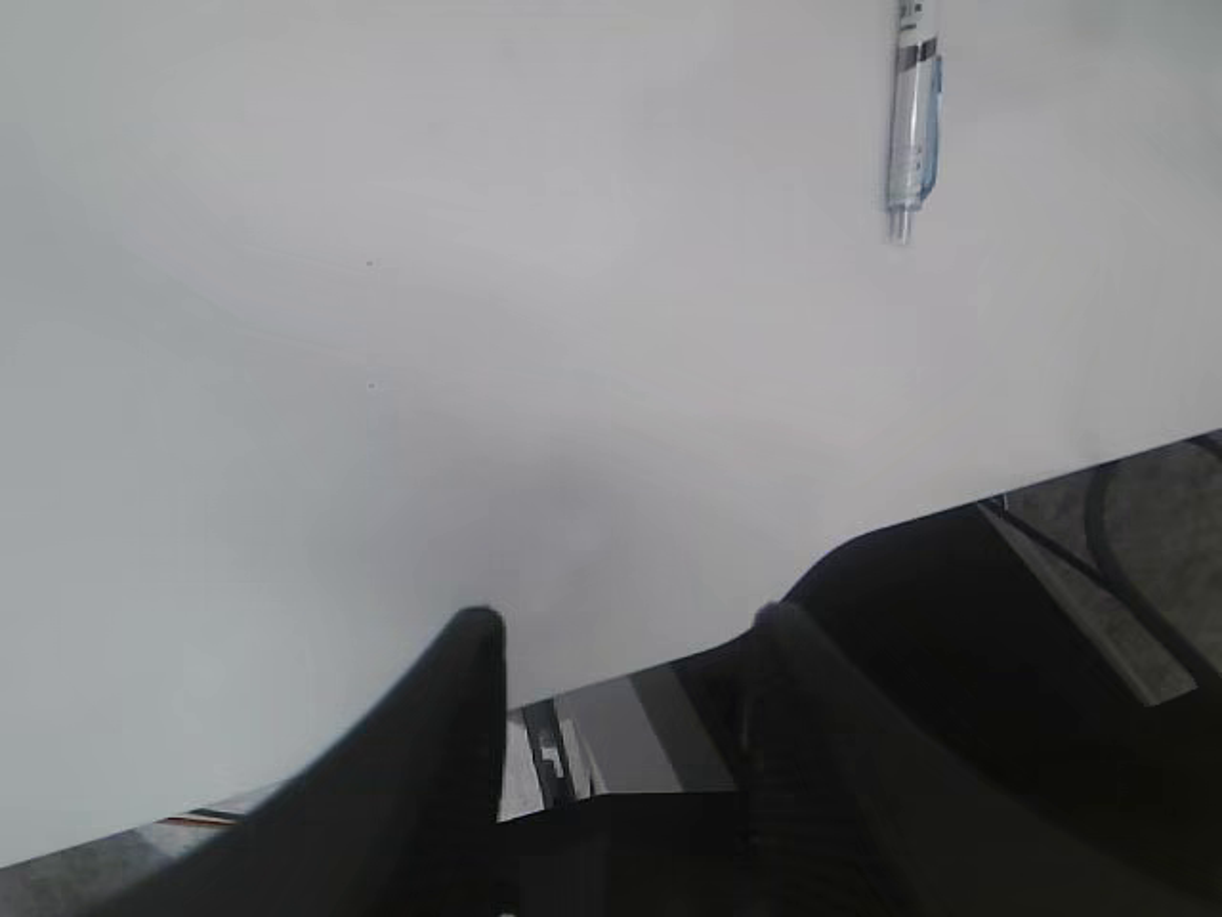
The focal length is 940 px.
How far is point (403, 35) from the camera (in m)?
0.279
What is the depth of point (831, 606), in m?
0.331
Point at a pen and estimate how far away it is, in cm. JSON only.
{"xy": [913, 132], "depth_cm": 30.2}
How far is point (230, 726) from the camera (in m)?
0.300
